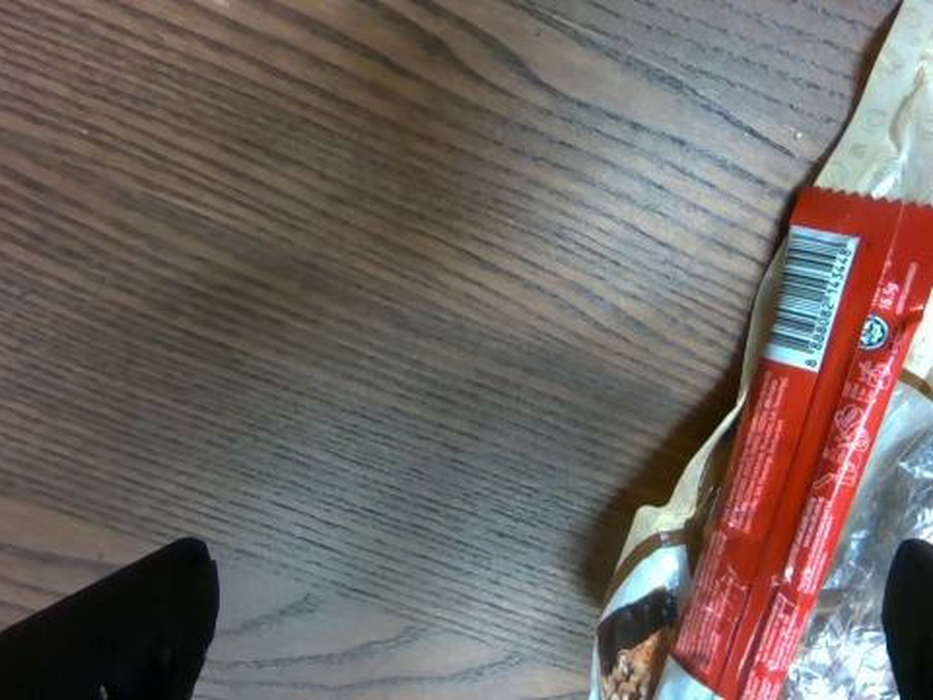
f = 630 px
Taking x to grow rightward, would the offset dx = x_object - x_centre for the red bar wrapper be negative or positive?
Positive

Which side border of the image, right or left, has less space between it and the red bar wrapper?
Right

Tapping the barcode on its left edge sends it which way, away from the centre or toward the centre of the image?
Away from the centre

